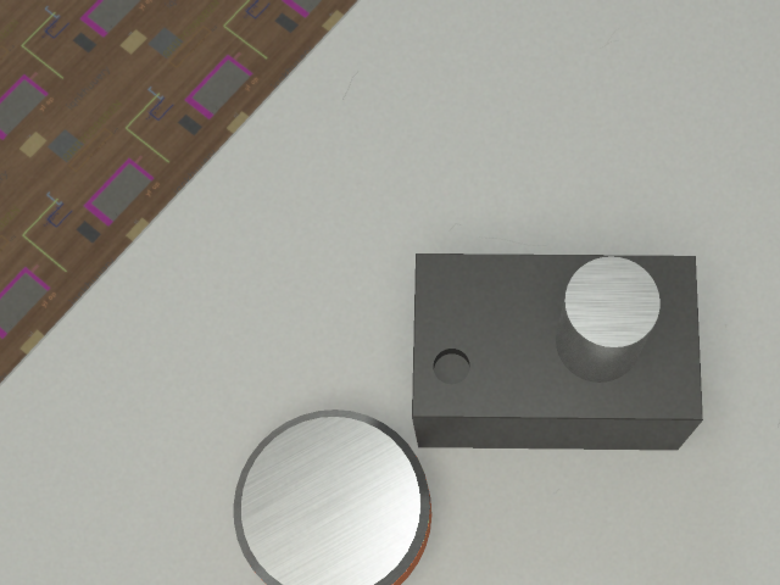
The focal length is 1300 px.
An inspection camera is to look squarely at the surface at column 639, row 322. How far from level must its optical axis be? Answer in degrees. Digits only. 90
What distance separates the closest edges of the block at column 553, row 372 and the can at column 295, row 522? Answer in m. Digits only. 0.005
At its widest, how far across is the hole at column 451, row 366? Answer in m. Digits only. 0.015
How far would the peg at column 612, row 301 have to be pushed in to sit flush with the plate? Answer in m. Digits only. 0.057
